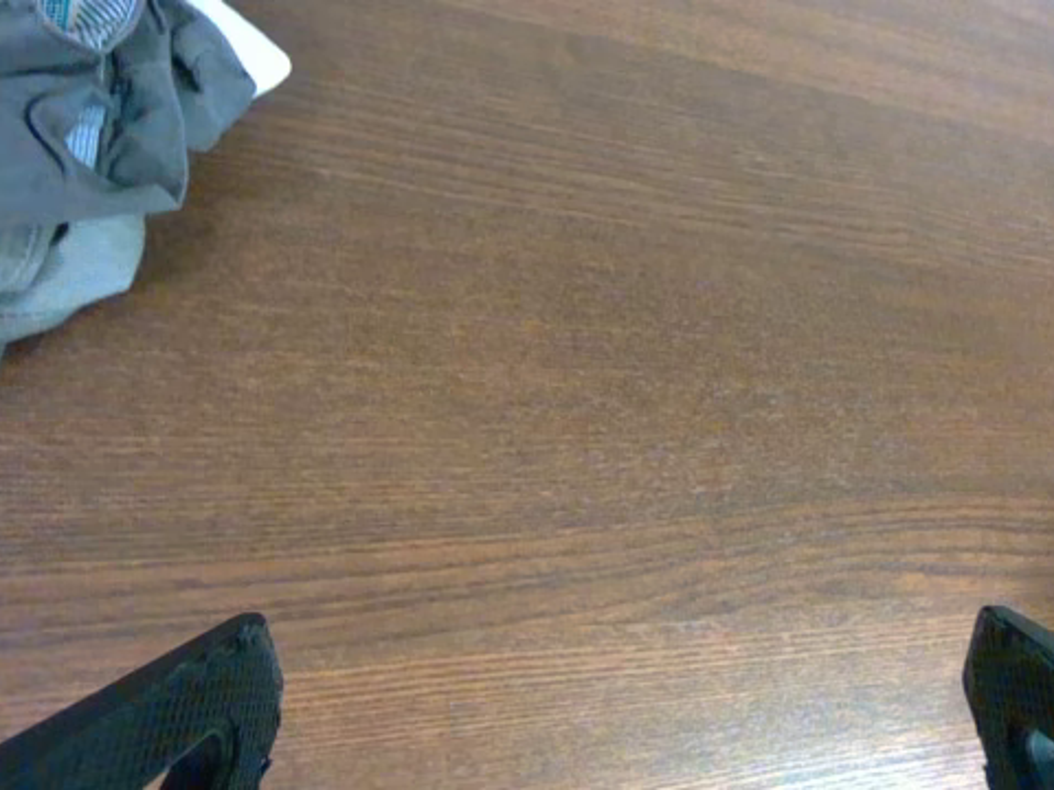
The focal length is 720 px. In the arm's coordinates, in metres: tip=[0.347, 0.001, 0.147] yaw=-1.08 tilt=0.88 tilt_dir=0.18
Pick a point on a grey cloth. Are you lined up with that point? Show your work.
Grey cloth: pixel (14, 277)
Spot straight below the gripper: (458, 661)
Error right in the image ≈ -0.137 m
Error up in the image ≈ 0.099 m
Image right, in the arm's axes = (cos(yaw), sin(yaw)) = (cos(-1.08), sin(-1.08)) = (0.471, -0.882)
Image up, in the arm's axes = (-sin(yaw), cos(yaw)) = (0.882, 0.471)
Move = error right × image right + error up × image up = -0.137 × (0.471, -0.882) + 0.099 × (0.882, 0.471) = (0.023, 0.167) m
Target = tip + move = (0.347, 0.001) + (0.023, 0.167) = (0.370, 0.168) m
Distance to move = √(0.023² + 0.167²) = 0.169 m
Lined up (within 0.02 m)? 0.169 ≥ 0.02, so no
